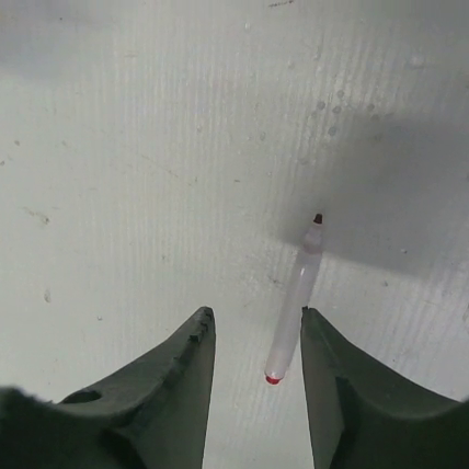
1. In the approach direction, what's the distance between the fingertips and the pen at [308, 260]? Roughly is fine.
3 cm or so.
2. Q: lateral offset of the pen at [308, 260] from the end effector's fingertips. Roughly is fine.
2 cm right.
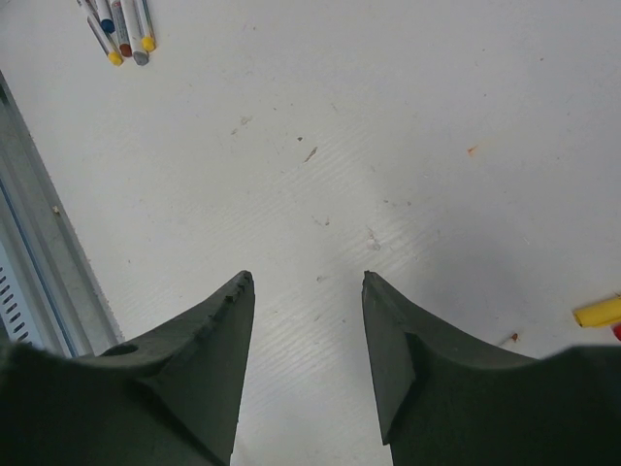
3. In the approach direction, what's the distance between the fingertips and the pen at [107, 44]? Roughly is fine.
29 cm or so.
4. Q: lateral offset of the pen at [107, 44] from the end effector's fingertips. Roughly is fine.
20 cm left.
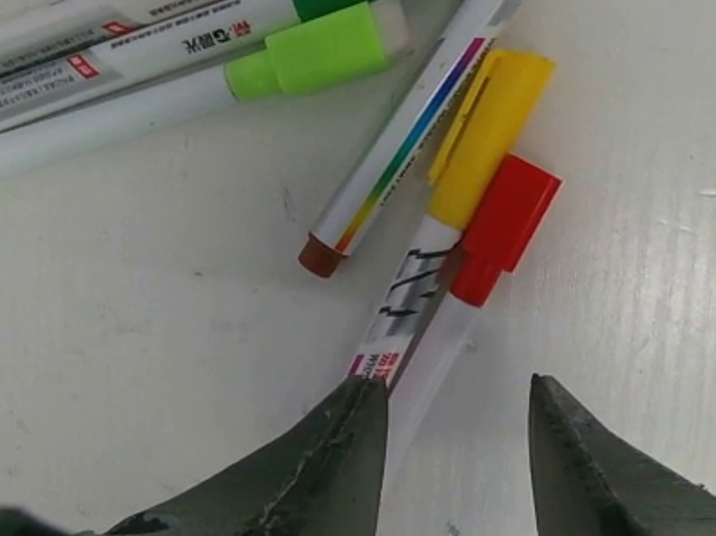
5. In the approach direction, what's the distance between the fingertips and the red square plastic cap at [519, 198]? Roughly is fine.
4 cm or so.
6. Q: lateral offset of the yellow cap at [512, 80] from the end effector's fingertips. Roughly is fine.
1 cm right.
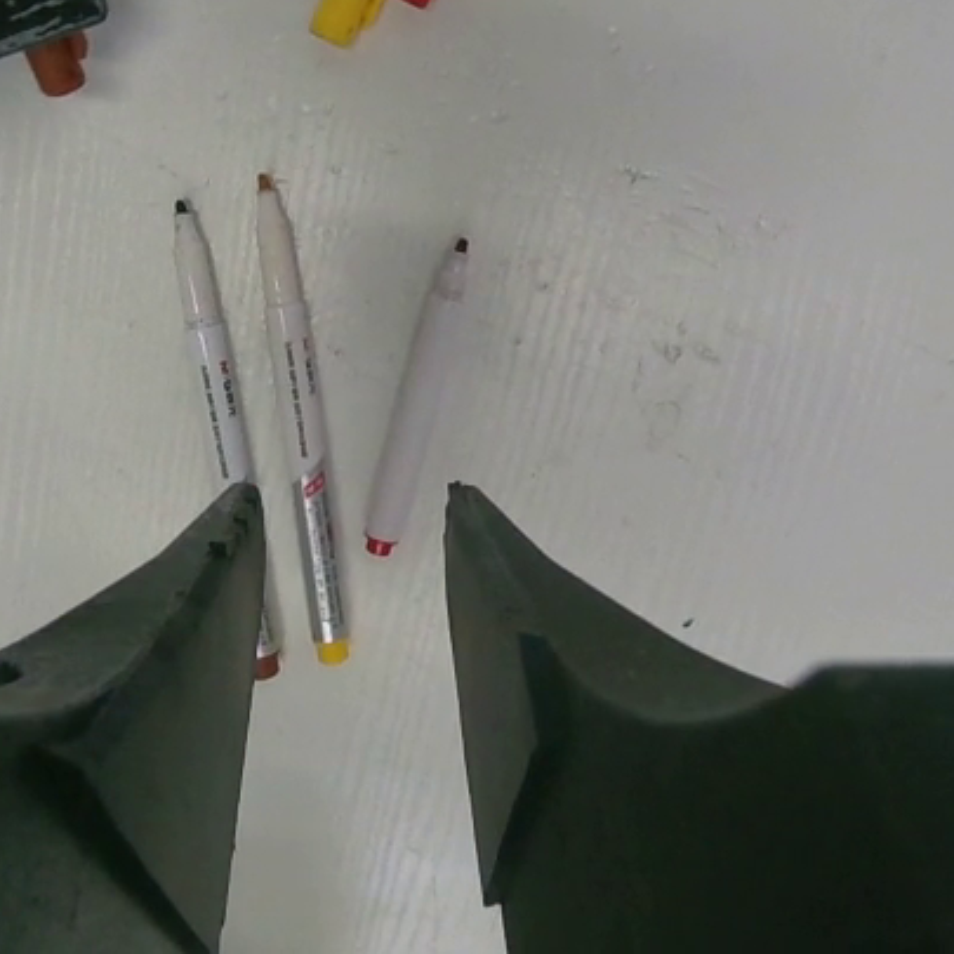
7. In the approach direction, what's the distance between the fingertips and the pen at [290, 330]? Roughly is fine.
8 cm or so.
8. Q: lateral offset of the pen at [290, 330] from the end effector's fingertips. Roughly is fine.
2 cm left.
